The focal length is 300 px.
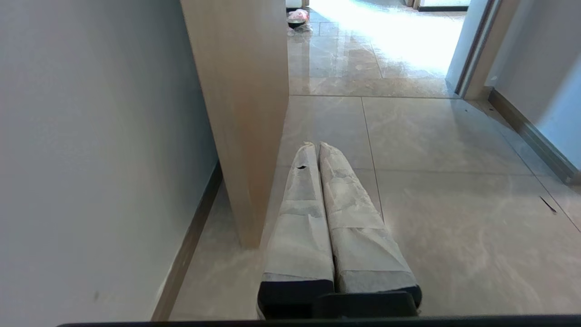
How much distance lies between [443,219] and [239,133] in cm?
75.0

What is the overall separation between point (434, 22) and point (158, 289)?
3043mm

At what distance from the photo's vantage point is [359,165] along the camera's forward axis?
120.3cm

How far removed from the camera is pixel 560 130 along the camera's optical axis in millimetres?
1129

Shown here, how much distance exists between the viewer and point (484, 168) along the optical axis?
117.1 centimetres

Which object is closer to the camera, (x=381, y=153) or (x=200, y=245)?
(x=200, y=245)

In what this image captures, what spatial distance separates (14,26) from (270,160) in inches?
30.78

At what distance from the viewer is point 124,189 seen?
0.59 metres

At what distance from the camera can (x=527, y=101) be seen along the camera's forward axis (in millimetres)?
1304

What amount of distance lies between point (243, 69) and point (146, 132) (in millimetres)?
258

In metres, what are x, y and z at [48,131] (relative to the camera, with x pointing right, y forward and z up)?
(-0.341, 0.414, 0.052)

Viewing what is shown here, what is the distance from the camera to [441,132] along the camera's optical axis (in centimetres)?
136.4

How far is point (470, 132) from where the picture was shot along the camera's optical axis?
135.8 centimetres

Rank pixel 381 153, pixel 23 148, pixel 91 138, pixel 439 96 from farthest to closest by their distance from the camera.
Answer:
pixel 439 96 → pixel 381 153 → pixel 91 138 → pixel 23 148

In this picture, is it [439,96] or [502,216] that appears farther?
[439,96]

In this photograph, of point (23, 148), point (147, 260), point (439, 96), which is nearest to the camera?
point (23, 148)

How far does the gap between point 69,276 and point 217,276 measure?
43.6cm

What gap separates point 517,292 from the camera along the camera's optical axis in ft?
2.60

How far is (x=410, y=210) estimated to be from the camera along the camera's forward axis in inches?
40.09

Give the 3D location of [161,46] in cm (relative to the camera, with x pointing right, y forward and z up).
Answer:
(-31.0, 70.7, 29.2)

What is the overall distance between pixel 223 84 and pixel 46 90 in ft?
0.86

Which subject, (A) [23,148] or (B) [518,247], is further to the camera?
(B) [518,247]

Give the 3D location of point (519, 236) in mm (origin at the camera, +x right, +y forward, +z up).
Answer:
(723, 926, -216)
